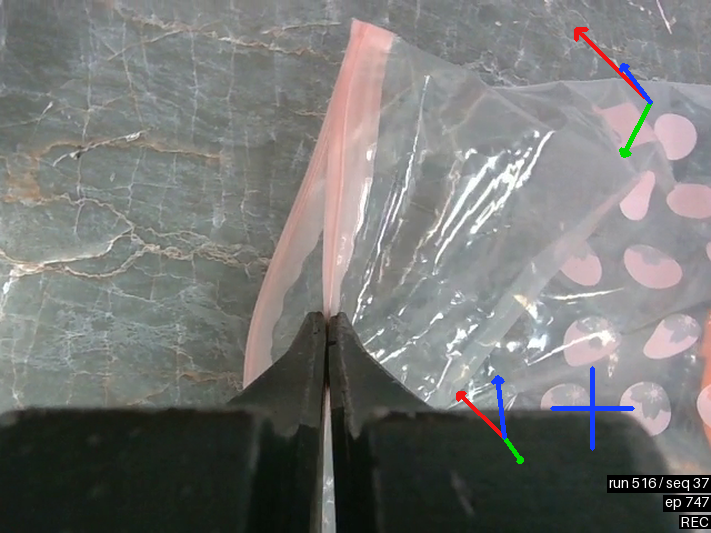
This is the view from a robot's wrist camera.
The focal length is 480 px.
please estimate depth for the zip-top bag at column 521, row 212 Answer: Looks like 23.1 centimeters.
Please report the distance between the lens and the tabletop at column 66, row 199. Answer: 16.2 centimeters or so.
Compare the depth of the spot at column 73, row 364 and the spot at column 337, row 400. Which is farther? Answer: The spot at column 73, row 364 is deeper.
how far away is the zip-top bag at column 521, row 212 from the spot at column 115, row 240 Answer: My estimate is 17.7 centimeters.
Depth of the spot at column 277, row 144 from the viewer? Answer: 19.5 centimeters from the camera.
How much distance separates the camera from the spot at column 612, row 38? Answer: Maybe 28.3 centimeters.
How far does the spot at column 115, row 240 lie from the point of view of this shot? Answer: The spot at column 115, row 240 sits about 16.8 centimeters away.
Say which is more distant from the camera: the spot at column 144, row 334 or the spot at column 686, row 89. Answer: I'd go with the spot at column 686, row 89.
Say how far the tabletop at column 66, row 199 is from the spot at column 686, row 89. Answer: 34.6 centimeters or so.
